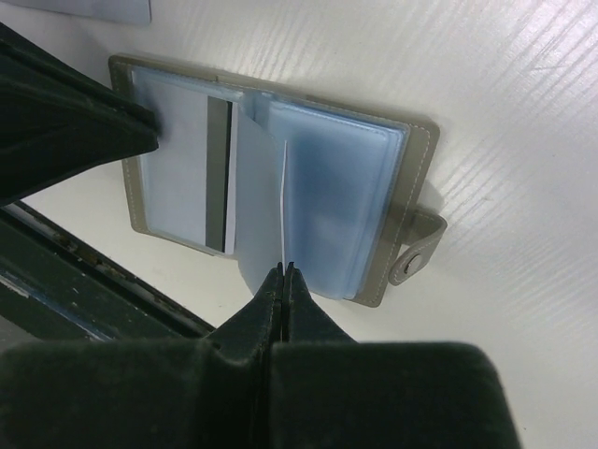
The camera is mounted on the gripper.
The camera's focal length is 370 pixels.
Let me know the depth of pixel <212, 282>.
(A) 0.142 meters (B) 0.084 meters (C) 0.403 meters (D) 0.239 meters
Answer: (D)
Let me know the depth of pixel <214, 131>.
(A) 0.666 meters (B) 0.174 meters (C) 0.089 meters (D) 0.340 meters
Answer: (B)
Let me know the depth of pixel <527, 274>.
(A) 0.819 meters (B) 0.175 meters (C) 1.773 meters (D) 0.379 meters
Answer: (B)
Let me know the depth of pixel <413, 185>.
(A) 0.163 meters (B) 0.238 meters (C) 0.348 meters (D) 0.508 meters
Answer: (A)
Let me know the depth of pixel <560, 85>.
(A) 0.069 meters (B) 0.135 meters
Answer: (B)
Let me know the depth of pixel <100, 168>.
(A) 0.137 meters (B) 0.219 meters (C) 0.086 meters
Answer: (B)
